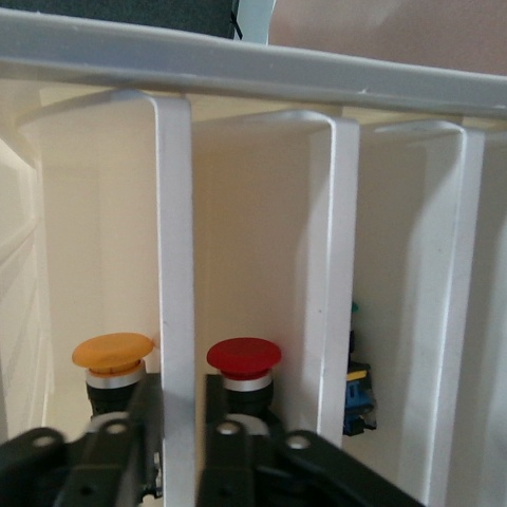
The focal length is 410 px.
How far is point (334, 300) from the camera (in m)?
0.161
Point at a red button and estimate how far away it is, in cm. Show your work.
Pixel: (241, 358)
Opposite edges: (207, 358), (280, 358)
Span in the image = 280 - 207 = 73 px
True span ≈ 3.8 cm
Depth = focal length * true span / span in the image = 410 * 3.8 / 73 = 21.3 cm
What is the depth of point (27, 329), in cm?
29.1
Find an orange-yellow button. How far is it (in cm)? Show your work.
Pixel: (112, 354)
Opposite edges: (73, 354), (146, 354)
Span in the image = 146 - 73 = 73 px
True span ≈ 3.4 cm
Depth = focal length * true span / span in the image = 410 * 3.4 / 73 = 19.1 cm
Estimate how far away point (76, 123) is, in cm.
16.7
